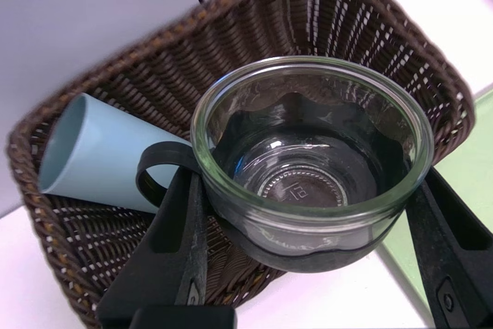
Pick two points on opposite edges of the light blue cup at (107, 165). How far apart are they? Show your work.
True size ≈ 6.8 cm
Edge pixels: (91, 201), (131, 115)
Size in the image = √((131 − 91)² + (201 − 115)²) = 95 px
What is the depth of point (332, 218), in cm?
8.6
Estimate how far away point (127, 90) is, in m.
0.243
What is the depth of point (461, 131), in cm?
19.9
